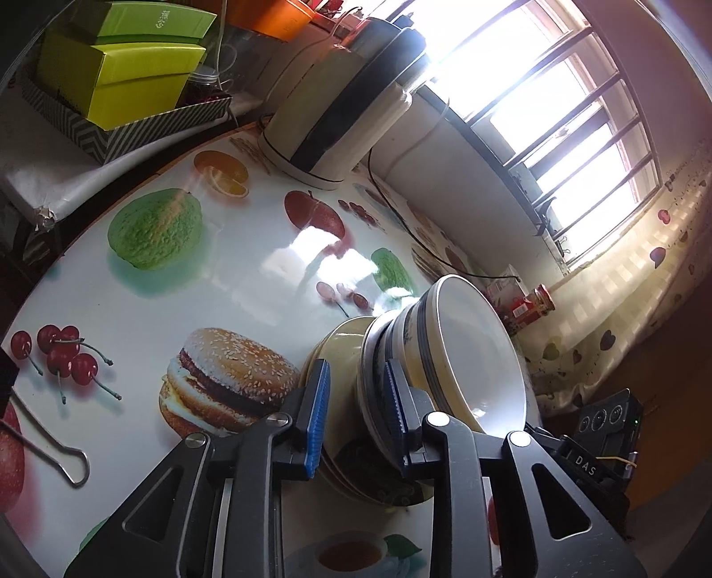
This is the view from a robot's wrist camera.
which farther the spot at 228,294 or the spot at 349,63 = the spot at 349,63
proximity winner the spot at 362,423 vs the spot at 177,140 = the spot at 362,423
the spot at 177,367 distance to camera = 5.2 inches
straight-line distance the spot at 315,381 to the spot at 177,140 = 13.1 inches
